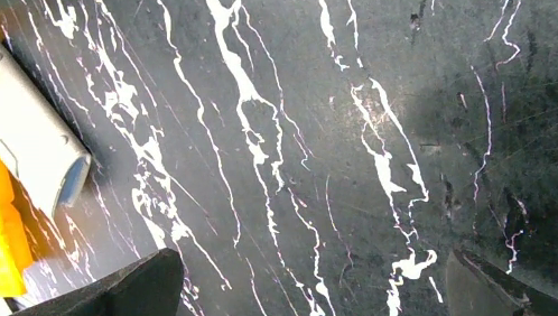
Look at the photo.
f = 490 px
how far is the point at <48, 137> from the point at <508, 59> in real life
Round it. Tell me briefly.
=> Close to 30 cm.
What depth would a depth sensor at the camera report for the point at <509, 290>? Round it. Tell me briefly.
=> Roughly 10 cm from the viewpoint.
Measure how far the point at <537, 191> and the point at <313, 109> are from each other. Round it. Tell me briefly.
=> It's about 8 cm.
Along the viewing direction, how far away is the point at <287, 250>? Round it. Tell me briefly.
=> Roughly 23 cm from the viewpoint.
